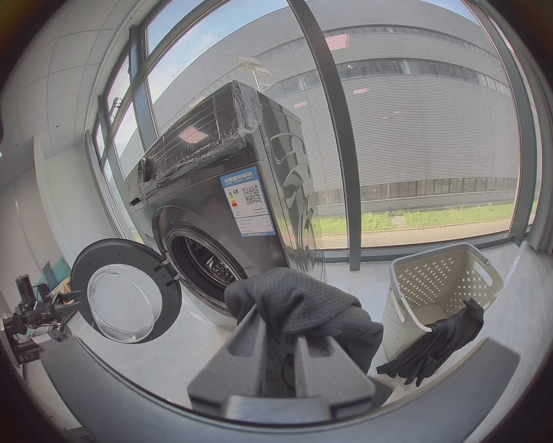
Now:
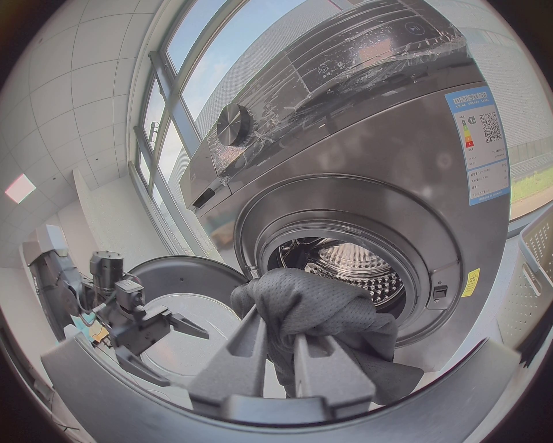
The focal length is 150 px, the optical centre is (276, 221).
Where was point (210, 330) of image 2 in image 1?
[135, 290]
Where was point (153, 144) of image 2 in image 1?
[112, 118]
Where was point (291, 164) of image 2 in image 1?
[168, 199]
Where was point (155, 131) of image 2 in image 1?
[117, 106]
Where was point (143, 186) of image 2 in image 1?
[95, 158]
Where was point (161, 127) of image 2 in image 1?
[123, 104]
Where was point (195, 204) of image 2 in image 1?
[131, 203]
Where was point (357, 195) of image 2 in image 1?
[195, 220]
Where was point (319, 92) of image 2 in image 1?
[171, 170]
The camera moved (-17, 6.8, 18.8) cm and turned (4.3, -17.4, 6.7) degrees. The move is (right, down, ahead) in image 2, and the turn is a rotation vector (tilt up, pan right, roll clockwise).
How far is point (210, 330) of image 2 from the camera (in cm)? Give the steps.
Same point in image 1: (135, 290)
Lens distortion: too large to triangulate
Depth by eye ≈ 26.9 cm
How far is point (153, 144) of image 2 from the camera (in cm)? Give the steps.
Same point in image 1: (112, 118)
Lens distortion: too large to triangulate
Depth by eye ≈ 177.8 cm
